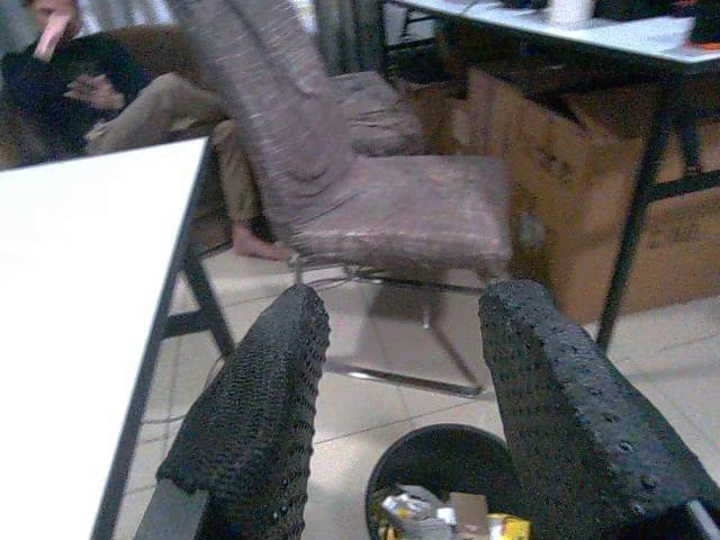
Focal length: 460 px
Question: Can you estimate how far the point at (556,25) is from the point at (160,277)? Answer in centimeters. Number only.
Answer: 91.8

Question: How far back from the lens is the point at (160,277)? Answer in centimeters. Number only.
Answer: 34.9

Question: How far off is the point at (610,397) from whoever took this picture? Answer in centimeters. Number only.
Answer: 6.2

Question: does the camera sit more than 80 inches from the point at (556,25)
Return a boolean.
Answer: False

